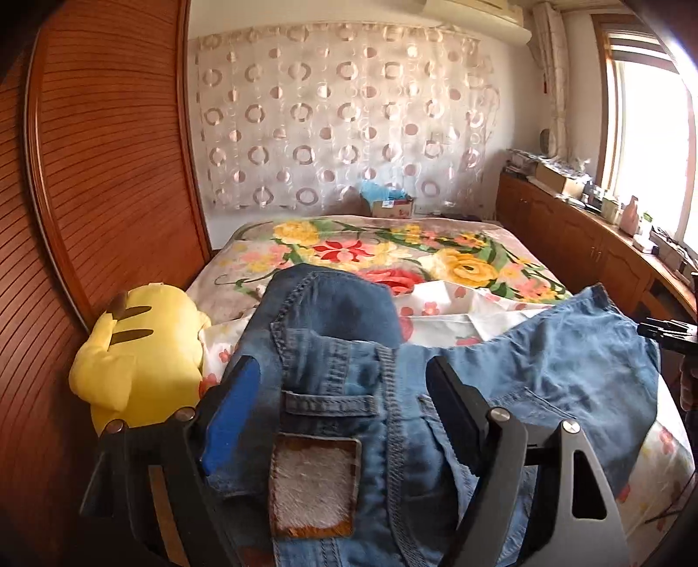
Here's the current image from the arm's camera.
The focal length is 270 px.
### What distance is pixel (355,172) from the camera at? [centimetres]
178.0

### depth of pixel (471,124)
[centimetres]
153.6

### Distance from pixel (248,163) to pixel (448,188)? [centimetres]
149.4

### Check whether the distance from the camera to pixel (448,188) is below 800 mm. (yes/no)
no

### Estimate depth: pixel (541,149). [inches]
59.8

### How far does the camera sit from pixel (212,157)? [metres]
1.615

